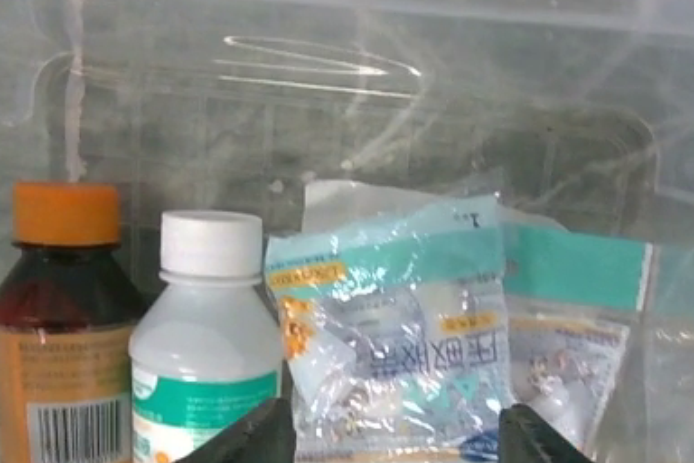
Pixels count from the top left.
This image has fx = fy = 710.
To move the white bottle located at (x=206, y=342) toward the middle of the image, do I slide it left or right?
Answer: right
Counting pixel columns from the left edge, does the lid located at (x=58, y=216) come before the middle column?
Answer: yes
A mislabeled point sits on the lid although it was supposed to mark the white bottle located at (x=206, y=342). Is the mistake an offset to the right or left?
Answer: left
